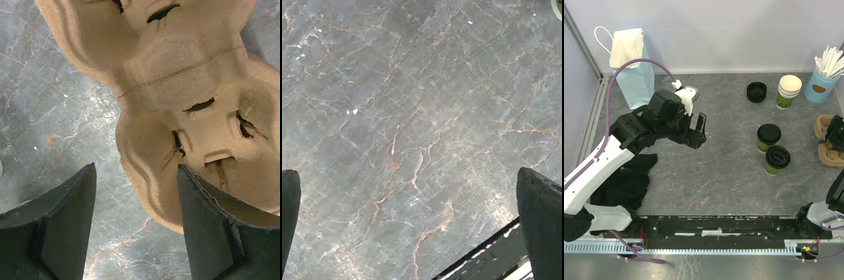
> Quick one: depth of the point at (x=496, y=238) (centimetres)? Tell me briefly.
Roughly 45 cm from the viewpoint.
> Quick one: depth of the point at (x=422, y=219) (centimetres)? Tell me briefly.
Roughly 43 cm from the viewpoint.
> Quick one: depth of the point at (x=397, y=196) (centimetres)? Tell me briefly.
Roughly 42 cm from the viewpoint.
